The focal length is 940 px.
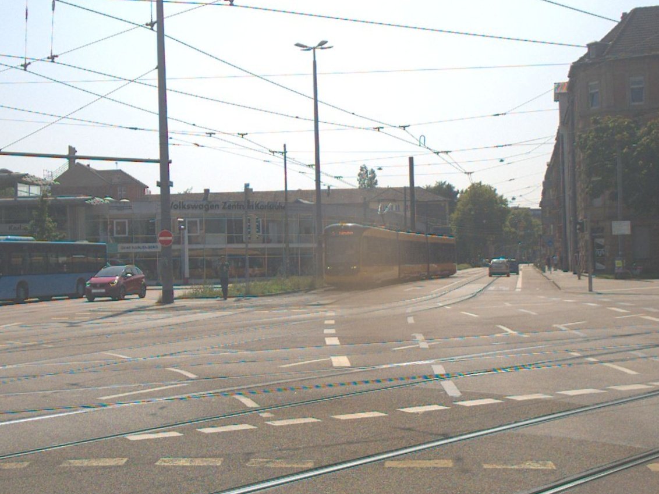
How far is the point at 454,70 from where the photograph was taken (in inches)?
922

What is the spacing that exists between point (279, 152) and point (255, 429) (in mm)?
29134

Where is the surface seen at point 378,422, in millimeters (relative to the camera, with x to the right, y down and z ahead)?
(440, 1509, 8562)

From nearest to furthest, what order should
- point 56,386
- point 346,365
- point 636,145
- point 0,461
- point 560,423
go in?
point 0,461, point 560,423, point 56,386, point 346,365, point 636,145

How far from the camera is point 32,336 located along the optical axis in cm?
2092

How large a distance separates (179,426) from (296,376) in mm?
3746

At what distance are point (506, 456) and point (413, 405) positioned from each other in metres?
2.56

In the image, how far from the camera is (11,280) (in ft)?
140

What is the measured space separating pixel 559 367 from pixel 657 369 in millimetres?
1177

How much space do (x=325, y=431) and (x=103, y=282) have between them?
35657 millimetres

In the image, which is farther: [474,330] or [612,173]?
[612,173]

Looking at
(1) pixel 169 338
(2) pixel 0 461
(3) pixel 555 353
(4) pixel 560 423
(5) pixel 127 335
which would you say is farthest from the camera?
(5) pixel 127 335

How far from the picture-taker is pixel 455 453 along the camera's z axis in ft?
23.6

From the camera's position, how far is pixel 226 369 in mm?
13135

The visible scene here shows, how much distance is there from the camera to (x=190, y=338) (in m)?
19.2

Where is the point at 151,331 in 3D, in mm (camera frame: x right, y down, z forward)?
(-4007, 1834, 20987)

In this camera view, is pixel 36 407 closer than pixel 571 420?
No

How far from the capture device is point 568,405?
9.46 meters

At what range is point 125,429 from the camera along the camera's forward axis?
8.39 metres

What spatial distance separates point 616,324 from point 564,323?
3.48ft

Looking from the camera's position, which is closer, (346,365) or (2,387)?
(2,387)

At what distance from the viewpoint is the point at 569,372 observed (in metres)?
12.0

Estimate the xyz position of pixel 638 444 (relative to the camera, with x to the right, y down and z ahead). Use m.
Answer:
(2.38, 1.45, 7.46)
